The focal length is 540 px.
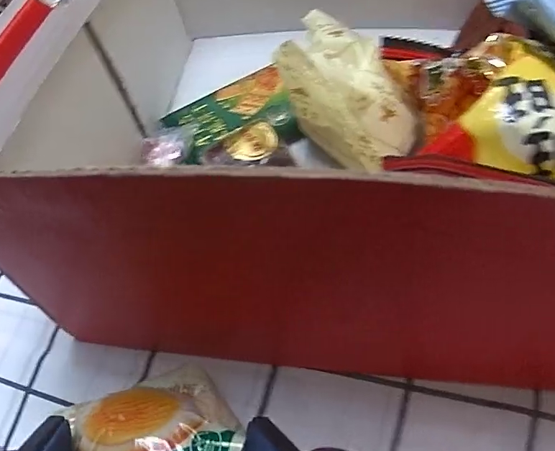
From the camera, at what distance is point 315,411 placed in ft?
0.574

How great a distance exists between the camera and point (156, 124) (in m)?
0.266

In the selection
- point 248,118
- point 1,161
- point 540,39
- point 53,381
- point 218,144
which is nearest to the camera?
point 1,161

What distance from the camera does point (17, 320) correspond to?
21.7cm

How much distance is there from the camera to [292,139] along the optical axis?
243mm

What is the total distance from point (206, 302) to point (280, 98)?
0.133 meters

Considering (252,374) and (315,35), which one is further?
(315,35)

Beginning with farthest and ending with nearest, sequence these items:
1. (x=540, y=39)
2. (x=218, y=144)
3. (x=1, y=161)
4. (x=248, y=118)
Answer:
(x=248, y=118) > (x=218, y=144) > (x=540, y=39) > (x=1, y=161)

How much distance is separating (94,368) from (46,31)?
5.21 inches

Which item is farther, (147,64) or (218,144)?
(147,64)

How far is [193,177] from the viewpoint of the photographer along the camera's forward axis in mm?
96

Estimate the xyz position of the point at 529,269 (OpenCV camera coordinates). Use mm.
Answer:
(53, 7, 102)

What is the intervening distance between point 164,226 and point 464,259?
0.209 ft

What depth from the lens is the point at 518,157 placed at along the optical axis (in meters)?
0.159

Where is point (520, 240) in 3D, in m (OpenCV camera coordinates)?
(0.046, 0.001, 0.094)

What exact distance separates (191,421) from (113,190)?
6.5 cm

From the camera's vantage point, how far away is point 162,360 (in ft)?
0.640

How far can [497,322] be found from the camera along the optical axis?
12.6 centimetres

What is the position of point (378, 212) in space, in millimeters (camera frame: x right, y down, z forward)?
(18, -3, 96)

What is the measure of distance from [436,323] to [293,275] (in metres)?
0.041

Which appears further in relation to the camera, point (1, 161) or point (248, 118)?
point (248, 118)

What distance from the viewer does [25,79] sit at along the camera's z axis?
0.164 meters

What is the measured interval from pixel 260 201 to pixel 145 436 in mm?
70
